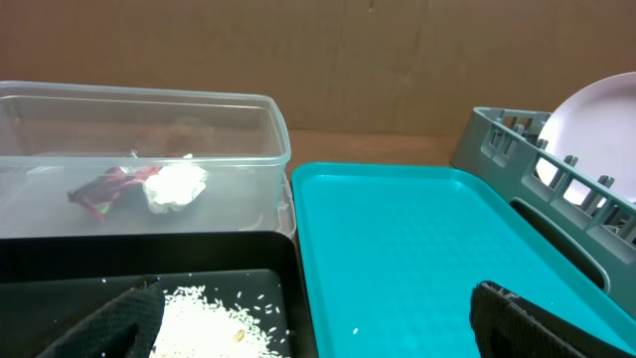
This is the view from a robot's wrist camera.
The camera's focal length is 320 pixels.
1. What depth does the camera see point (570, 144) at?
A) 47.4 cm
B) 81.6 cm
A) 47.4 cm
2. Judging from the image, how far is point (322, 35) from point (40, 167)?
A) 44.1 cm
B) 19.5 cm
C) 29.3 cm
A) 44.1 cm
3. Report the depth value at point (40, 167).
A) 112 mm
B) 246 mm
B) 246 mm
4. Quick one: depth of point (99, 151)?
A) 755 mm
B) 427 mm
B) 427 mm
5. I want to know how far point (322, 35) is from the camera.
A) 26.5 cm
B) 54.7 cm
B) 54.7 cm
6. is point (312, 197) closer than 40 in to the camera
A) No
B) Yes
B) Yes
